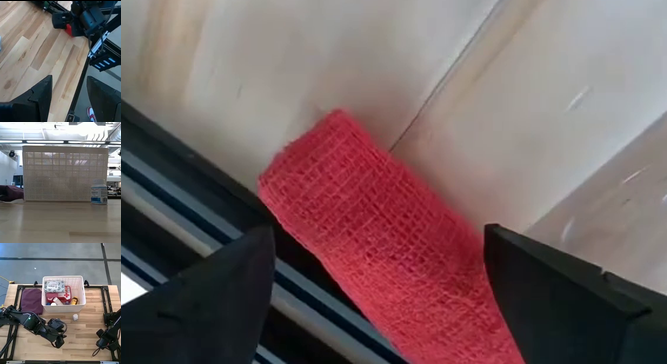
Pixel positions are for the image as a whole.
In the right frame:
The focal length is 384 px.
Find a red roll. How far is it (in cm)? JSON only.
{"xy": [376, 244], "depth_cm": 10.6}
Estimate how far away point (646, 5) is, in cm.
9.1
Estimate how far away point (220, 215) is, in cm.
14.7
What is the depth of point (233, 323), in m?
0.08
